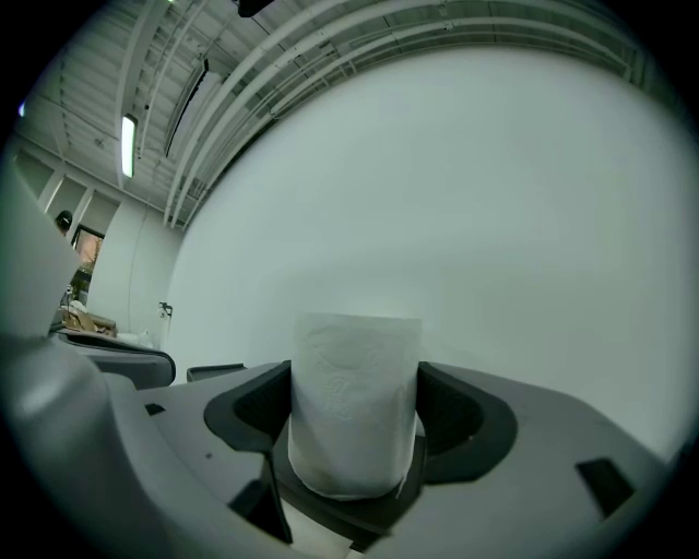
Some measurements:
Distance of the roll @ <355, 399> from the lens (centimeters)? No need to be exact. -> 8
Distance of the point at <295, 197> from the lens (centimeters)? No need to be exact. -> 27
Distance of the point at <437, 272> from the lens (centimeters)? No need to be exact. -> 13
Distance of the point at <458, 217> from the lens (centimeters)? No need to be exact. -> 13
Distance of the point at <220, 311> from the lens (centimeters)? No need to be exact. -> 33
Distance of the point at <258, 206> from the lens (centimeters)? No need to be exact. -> 36
